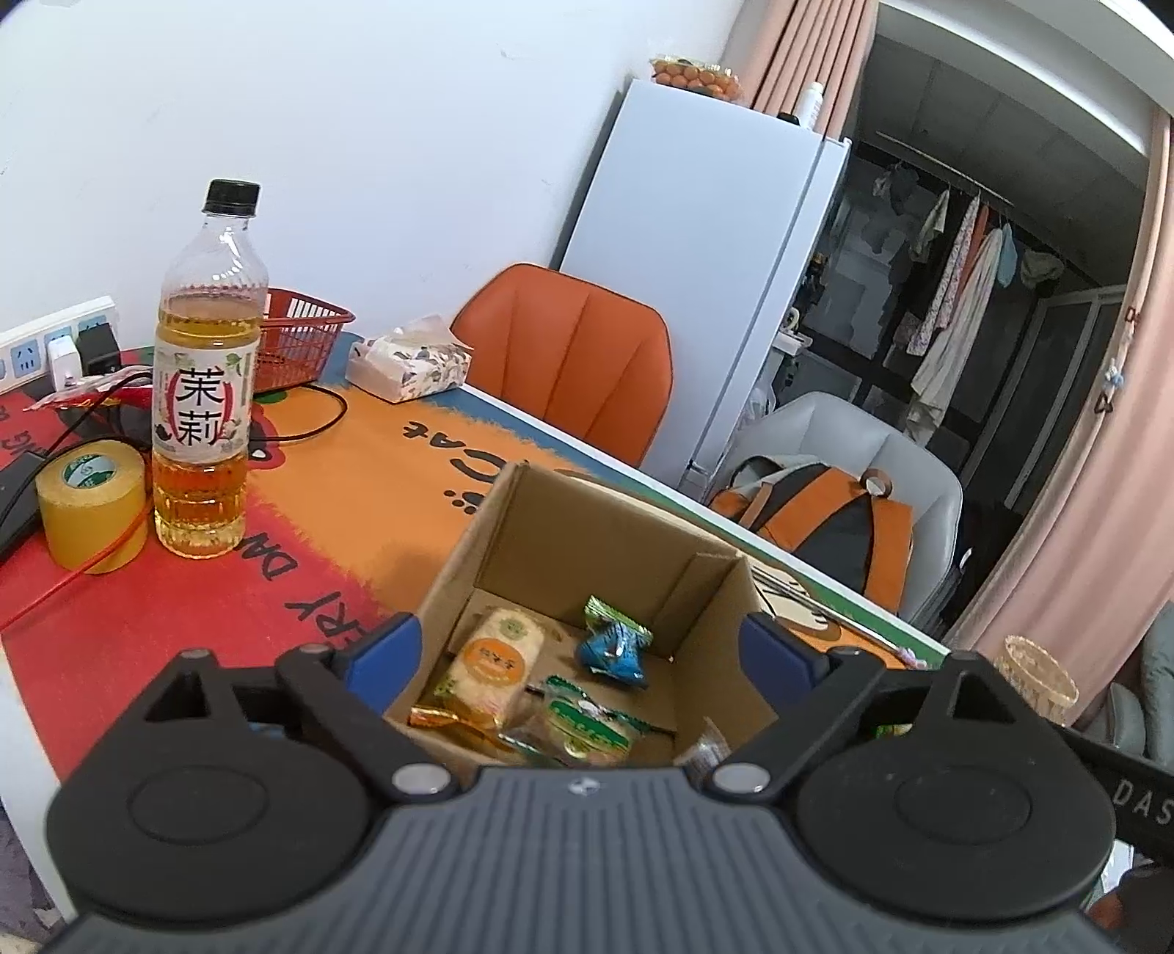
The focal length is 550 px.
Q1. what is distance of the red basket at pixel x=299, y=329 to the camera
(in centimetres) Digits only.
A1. 49.0

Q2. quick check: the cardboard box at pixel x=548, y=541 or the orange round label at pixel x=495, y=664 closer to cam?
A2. orange round label

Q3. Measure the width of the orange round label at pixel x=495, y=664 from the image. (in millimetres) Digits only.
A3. 33

